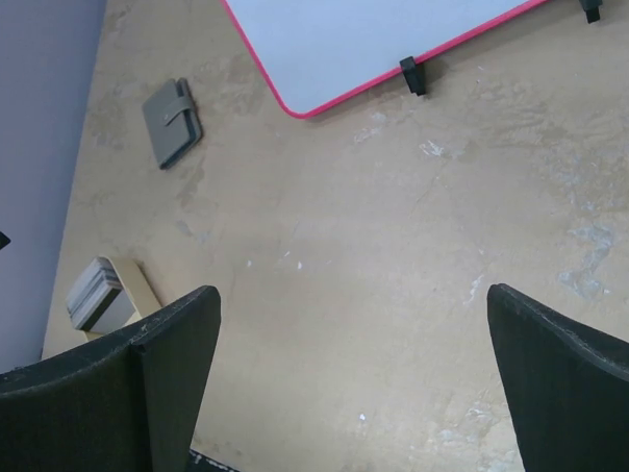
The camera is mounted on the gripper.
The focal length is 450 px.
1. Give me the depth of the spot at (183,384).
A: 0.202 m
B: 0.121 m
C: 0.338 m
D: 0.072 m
B
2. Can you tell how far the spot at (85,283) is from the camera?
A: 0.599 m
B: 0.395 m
A
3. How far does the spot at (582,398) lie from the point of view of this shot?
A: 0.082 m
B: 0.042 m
A
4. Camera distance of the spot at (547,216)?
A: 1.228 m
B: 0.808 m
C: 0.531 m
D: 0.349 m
D
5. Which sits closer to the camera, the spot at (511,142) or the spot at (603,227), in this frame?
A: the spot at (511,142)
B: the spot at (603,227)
B
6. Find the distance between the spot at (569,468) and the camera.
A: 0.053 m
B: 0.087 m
B
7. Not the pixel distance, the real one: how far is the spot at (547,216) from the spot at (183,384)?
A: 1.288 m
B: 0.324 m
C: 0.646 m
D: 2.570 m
B
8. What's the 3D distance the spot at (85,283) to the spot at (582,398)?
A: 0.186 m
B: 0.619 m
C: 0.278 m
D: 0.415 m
B
